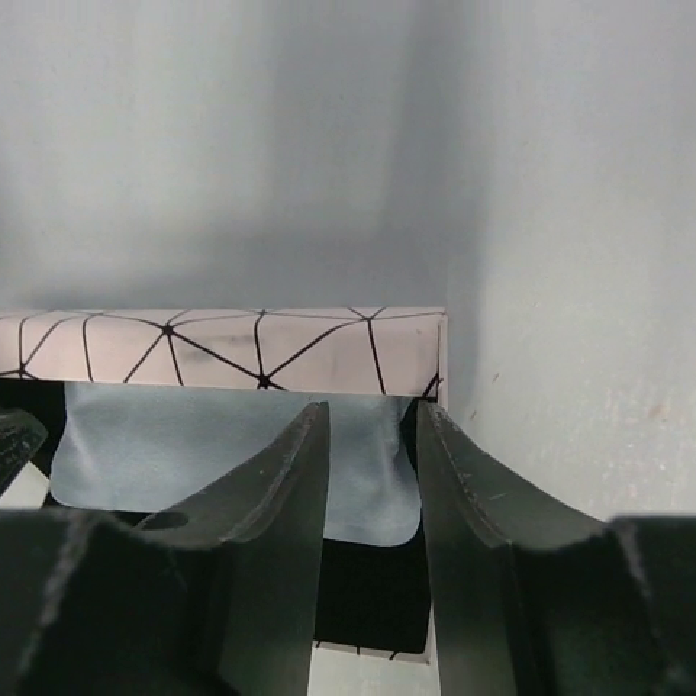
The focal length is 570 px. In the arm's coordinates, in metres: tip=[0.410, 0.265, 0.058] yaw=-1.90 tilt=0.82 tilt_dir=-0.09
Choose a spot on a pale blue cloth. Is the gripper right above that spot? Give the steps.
Pale blue cloth: at (139, 448)
Going straight down, the gripper lands at: (395, 397)
Offset right in the image ≈ -0.091 m
Offset up in the image ≈ -0.021 m
Image right, in the arm's axes = (cos(yaw), sin(yaw)) = (cos(-1.90), sin(-1.90)) = (-0.323, -0.946)
Image up, in the arm's axes = (-sin(yaw), cos(yaw)) = (0.946, -0.323)
Move = offset right × image right + offset up × image up = -0.091 × (-0.323, -0.946) + (-0.021) × (0.946, -0.323) = (0.010, 0.093) m
Goal = tip + move = (0.410, 0.265) + (0.010, 0.093) = (0.420, 0.358) m
Distance to move = √(0.010² + 0.093²) = 0.094 m
Lined up (within 0.02 m)? 0.094 ≥ 0.02, so no
